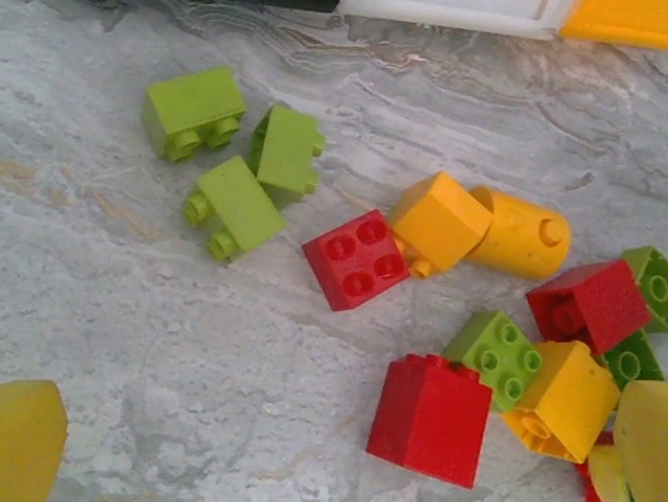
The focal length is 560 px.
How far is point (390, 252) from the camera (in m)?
0.229
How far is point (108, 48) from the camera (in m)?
0.225
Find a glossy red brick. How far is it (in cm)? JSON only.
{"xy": [593, 303], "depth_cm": 25.0}
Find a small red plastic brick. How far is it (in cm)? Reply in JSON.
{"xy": [432, 407], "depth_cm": 20.7}
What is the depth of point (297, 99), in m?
0.252
